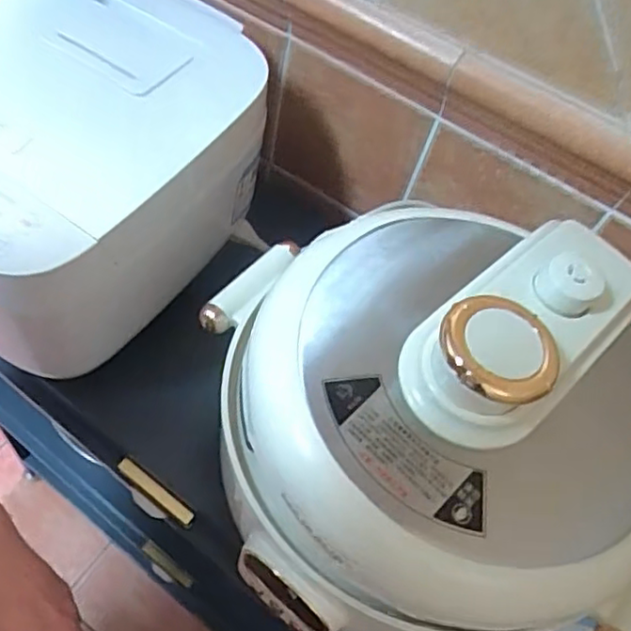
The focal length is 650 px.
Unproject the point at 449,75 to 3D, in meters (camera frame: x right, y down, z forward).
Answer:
(0.096, -0.176, 0.498)

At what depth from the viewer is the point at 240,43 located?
52.6 cm

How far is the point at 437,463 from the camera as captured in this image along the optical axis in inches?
13.07

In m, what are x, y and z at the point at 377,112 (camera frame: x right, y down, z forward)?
(0.052, -0.175, 0.578)

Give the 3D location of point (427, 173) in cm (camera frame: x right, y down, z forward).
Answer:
(9.7, -12.4, 59.3)

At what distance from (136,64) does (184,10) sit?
0.088 metres

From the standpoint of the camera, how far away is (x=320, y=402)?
34.3cm

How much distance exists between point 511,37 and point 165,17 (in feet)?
0.880

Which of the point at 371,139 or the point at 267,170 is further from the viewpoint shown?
the point at 267,170

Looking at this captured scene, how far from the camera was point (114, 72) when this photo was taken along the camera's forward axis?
19.13 inches

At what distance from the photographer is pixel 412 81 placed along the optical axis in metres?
0.524

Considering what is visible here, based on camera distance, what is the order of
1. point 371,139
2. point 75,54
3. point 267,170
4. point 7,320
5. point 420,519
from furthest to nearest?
point 267,170, point 371,139, point 75,54, point 7,320, point 420,519

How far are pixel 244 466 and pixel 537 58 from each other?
0.343 metres

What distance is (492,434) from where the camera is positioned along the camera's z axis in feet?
1.106

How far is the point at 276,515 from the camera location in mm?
368

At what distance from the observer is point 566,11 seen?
44.9cm

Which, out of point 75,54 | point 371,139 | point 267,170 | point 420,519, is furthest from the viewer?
point 267,170

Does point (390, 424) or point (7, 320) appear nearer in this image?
point (390, 424)

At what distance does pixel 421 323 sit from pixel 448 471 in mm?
81

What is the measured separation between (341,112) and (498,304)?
32.6 centimetres

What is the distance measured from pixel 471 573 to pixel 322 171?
438 millimetres

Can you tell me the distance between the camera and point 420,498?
0.323 m

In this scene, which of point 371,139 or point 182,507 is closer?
point 182,507
